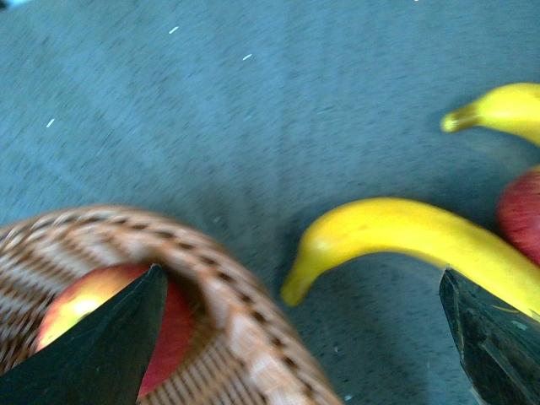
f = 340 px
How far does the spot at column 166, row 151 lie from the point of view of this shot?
Around 29.5 cm
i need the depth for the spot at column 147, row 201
Around 27.8 cm
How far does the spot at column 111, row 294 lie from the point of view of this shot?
Around 17.2 cm
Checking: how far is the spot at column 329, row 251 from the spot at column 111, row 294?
Around 12.6 cm
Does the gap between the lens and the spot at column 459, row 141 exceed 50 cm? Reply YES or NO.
NO
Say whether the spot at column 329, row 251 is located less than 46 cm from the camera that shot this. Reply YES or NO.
YES
